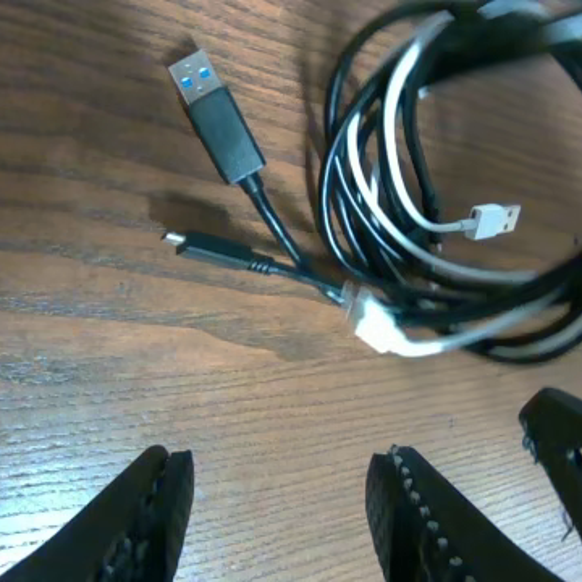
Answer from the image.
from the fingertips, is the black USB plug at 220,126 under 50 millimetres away No.
